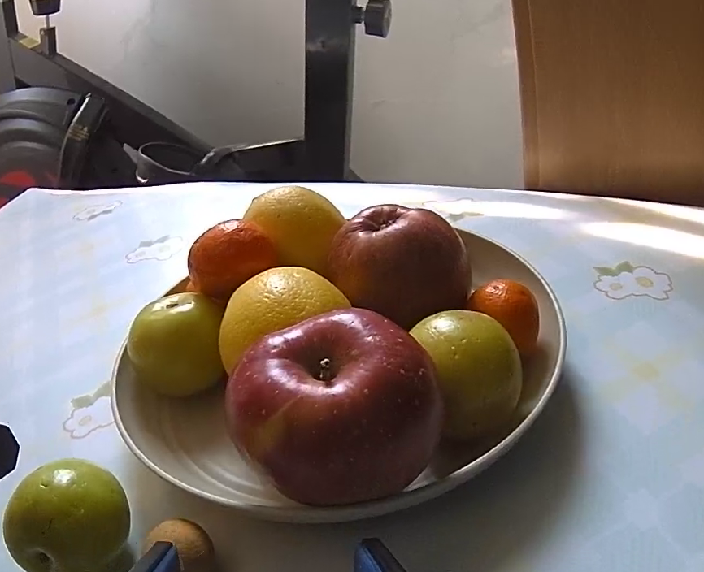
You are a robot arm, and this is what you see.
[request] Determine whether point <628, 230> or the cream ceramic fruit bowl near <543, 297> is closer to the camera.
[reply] The cream ceramic fruit bowl near <543, 297>.
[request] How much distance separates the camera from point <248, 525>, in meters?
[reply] About 0.207 meters.
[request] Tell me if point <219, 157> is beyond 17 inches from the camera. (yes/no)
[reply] yes
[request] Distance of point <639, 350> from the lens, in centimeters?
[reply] Roughly 26.0 centimeters from the viewpoint.
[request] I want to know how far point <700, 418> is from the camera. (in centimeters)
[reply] 21.9 centimeters.
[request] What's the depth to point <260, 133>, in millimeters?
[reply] It's roughly 1187 millimeters from the lens.
